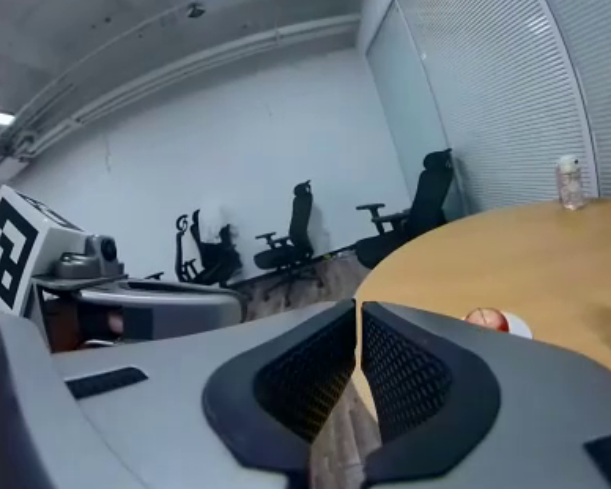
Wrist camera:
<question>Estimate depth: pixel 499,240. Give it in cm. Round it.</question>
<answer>59cm</answer>
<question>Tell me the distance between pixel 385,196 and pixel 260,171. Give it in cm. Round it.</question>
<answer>155cm</answer>
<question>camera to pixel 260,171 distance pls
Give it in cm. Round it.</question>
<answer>282cm</answer>
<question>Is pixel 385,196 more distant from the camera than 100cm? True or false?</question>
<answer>true</answer>
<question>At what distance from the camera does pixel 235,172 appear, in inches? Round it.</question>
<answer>112in</answer>
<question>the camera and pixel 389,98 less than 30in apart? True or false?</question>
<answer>false</answer>
